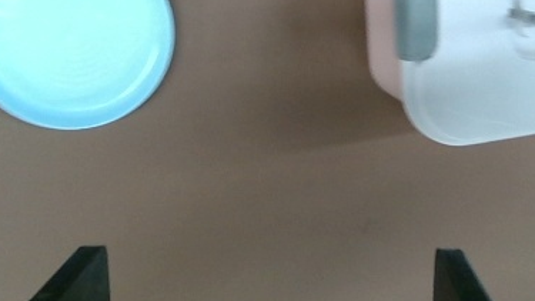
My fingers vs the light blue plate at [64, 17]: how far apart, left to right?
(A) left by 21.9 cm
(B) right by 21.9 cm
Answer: A
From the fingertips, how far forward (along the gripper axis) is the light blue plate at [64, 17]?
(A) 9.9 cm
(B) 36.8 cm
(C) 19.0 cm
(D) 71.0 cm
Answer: B
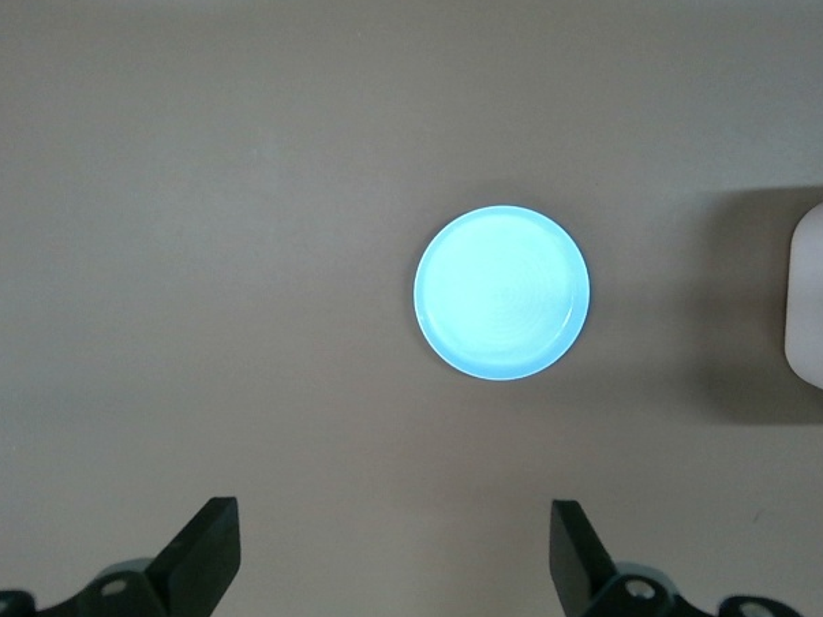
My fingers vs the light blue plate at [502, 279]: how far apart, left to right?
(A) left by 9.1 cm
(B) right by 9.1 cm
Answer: B
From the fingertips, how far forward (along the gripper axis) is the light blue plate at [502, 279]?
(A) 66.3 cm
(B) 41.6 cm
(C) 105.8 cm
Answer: B
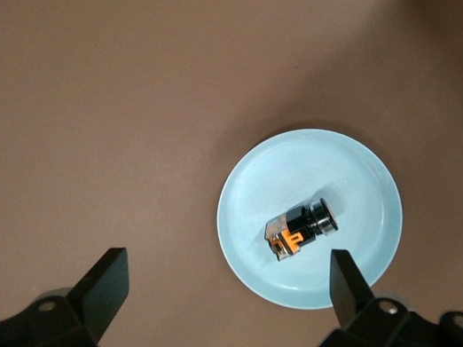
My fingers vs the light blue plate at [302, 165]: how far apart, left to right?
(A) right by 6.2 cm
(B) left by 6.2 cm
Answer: A
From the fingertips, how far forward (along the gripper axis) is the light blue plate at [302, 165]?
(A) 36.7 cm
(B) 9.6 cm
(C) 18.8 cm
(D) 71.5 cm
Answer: C
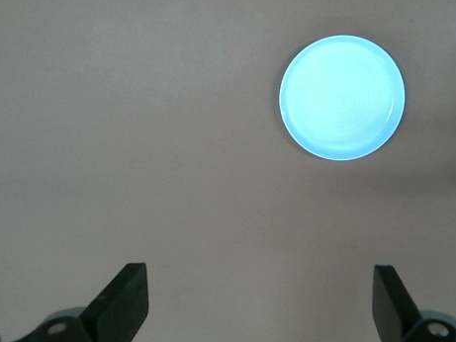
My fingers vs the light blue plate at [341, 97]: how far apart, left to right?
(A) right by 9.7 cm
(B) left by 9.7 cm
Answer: A
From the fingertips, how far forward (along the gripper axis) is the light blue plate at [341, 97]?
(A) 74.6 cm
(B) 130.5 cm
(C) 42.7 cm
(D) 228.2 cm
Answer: C
